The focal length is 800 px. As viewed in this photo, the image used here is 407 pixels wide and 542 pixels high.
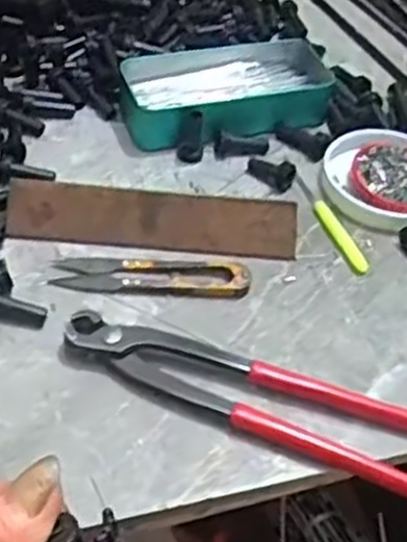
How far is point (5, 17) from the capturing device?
64.4 centimetres

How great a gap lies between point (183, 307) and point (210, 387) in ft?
0.207

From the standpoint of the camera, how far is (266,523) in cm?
120.9

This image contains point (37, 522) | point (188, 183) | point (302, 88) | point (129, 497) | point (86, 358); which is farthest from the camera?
point (302, 88)

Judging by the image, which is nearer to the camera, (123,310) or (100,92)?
(123,310)

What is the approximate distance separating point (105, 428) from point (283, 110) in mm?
297

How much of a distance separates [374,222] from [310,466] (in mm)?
189

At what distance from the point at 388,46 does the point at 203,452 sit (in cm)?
45.1

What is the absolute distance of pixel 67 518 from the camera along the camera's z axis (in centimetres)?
27.8

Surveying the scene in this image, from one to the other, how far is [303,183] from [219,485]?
243 mm

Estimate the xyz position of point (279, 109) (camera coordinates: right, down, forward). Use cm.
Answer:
(5.7, -12.1, 60.3)

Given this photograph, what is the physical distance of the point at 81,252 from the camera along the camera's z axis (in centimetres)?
49.9

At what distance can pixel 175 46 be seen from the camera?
2.163 feet

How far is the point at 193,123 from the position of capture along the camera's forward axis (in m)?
0.564

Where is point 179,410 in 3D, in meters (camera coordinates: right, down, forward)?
(-0.013, 0.073, 0.426)

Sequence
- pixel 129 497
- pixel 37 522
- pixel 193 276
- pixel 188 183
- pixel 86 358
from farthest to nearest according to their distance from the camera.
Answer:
1. pixel 188 183
2. pixel 193 276
3. pixel 86 358
4. pixel 129 497
5. pixel 37 522

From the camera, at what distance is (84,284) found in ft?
1.575

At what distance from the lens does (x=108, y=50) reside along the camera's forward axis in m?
0.617

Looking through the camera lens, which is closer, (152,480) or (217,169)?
(152,480)

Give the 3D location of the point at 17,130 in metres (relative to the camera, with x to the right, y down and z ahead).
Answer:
(-0.134, -0.101, 0.568)

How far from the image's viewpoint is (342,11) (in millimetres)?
754

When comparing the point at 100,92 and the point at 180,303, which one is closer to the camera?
the point at 180,303

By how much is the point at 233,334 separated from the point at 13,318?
127mm
